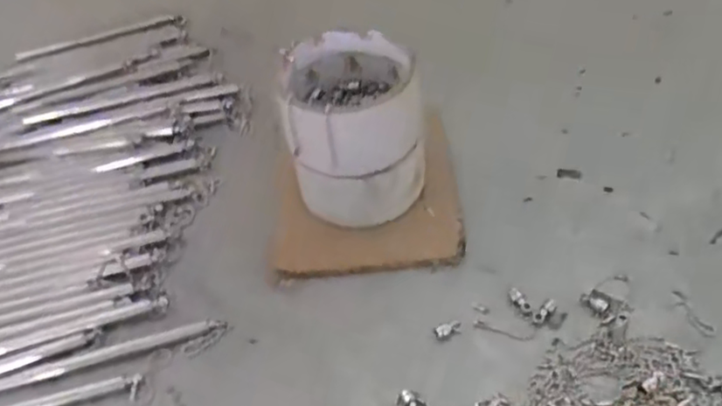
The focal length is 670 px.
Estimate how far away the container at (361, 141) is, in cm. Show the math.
Edge pixels: (352, 32), (352, 228)
True size ~ 12.2 cm
Size in the image = 228 - 32 = 196 px
Depth = focal length * true size / size in the image = 670 * 12.2 / 196 = 41.7 cm
